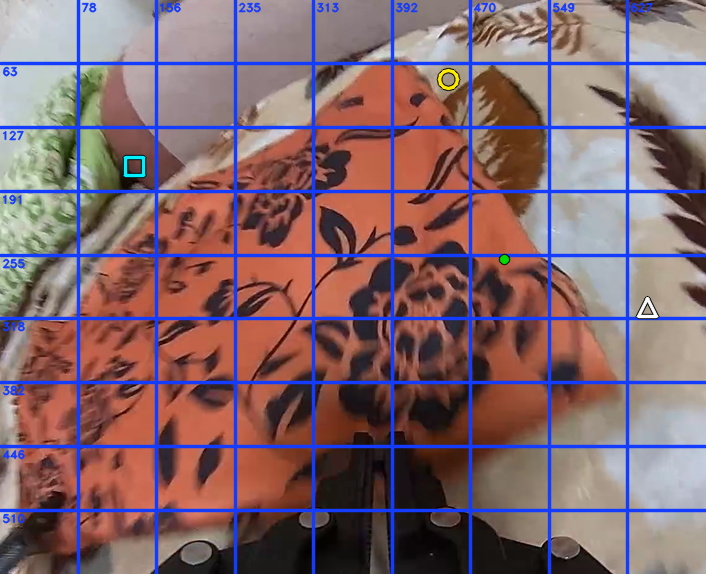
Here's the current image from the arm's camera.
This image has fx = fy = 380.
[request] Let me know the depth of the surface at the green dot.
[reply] The camera is separated from the surface at the green dot by 4.9 in.
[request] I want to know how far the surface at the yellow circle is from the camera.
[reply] As far as I can tell, the surface at the yellow circle is 10.2 in from the camera.
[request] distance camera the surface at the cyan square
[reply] Measured from the camera, the surface at the cyan square is 19.5 in away.
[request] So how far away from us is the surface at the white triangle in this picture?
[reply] The distance between the lens and the surface at the white triangle is 4.6 in.
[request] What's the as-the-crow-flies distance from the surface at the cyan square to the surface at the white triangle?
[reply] The direct distance between the surface at the cyan square and the surface at the white triangle works out to 24.2 in.
